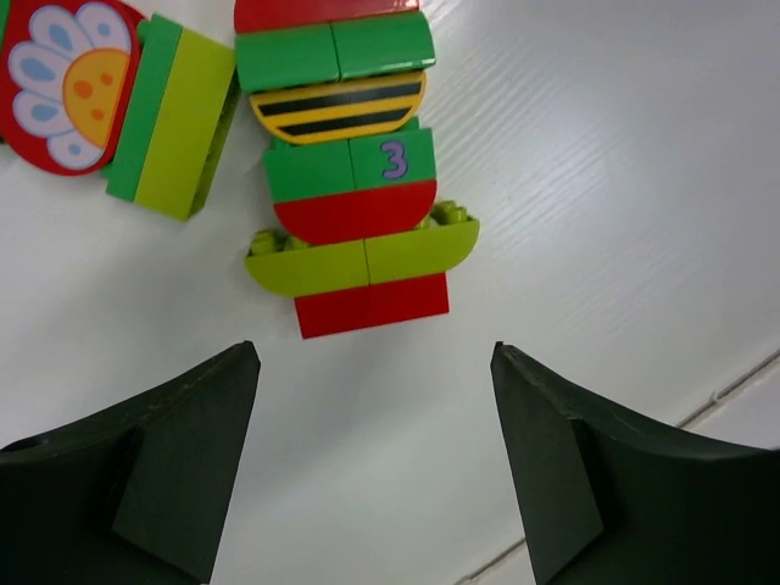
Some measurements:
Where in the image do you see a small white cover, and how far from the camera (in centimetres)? not found
